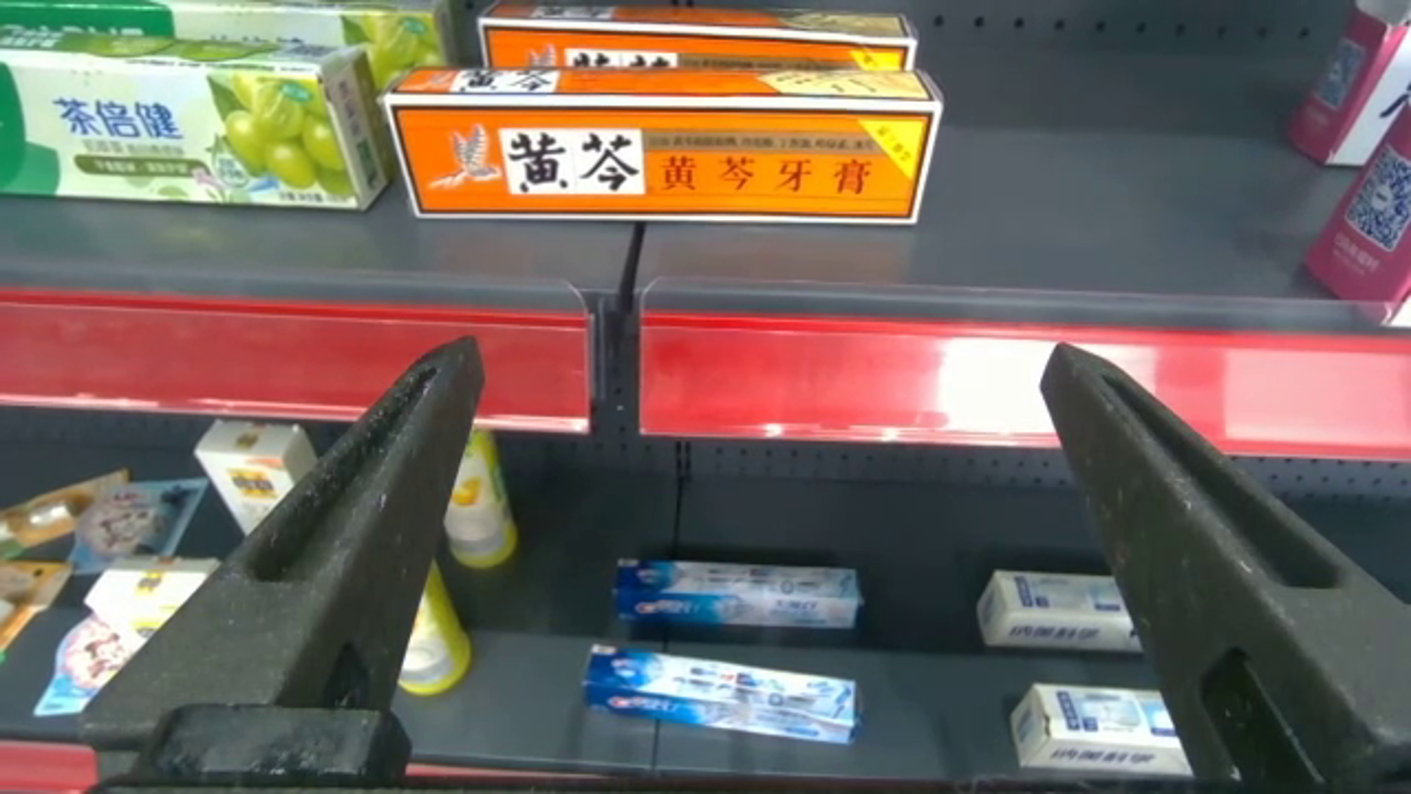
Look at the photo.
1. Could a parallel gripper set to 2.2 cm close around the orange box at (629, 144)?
no
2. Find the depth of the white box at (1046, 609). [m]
0.580 m
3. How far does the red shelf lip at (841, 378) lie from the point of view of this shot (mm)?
242 mm
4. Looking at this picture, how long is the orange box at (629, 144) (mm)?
188 mm
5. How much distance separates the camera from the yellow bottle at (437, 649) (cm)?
53.7 cm
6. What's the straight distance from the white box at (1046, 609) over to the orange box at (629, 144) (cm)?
51.5 cm
